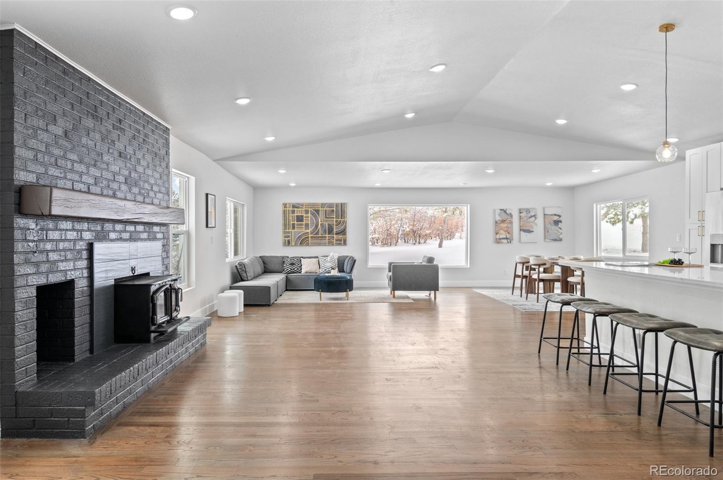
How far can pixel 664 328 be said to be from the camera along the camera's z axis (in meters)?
2.84

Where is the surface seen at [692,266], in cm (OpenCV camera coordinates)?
(305, 25, 397)

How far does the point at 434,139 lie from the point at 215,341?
436 cm

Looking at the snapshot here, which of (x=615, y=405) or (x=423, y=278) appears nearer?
(x=615, y=405)

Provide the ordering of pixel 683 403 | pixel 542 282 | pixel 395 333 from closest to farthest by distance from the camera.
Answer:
1. pixel 683 403
2. pixel 395 333
3. pixel 542 282

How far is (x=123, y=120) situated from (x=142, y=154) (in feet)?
1.47

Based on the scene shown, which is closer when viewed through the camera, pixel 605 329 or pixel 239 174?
pixel 605 329

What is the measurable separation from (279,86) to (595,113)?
407 cm

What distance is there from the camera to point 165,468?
2.24m

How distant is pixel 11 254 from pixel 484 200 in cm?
958

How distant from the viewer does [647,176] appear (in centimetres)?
779

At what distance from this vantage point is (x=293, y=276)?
952cm

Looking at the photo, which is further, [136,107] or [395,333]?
[395,333]

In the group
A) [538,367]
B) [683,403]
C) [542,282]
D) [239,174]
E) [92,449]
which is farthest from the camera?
[542,282]

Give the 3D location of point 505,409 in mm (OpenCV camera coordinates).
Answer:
(1006, 1184, 3008)

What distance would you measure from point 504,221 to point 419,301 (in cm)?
382

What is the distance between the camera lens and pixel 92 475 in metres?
2.19

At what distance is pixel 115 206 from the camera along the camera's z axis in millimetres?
3414

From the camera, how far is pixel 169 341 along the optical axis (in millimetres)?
3822

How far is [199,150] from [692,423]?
6.00m

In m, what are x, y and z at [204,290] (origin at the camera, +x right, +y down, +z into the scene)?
(-2.34, 0.76, 6.44)

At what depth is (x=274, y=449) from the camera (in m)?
2.45

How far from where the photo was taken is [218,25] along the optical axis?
279 centimetres
